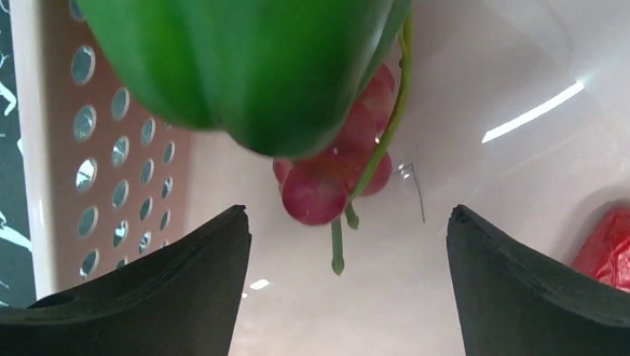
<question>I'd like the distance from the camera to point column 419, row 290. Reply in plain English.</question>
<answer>Roughly 21.4 cm.</answer>
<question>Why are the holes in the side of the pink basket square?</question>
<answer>They aren't square; they're rounded.</answer>
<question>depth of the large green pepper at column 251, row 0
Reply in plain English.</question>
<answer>It's roughly 6.7 cm from the lens.</answer>
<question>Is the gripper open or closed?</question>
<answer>It is open.</answer>
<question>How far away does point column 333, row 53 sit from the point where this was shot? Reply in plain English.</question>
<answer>The camera is 7.4 cm from point column 333, row 53.</answer>
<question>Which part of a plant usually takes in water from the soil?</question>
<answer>The roots usually take in water from the soil.</answer>
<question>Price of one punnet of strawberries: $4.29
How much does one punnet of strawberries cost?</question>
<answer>One punnet of strawberries costs $4.29.</answer>
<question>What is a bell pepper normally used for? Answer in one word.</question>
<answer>Eating</answer>
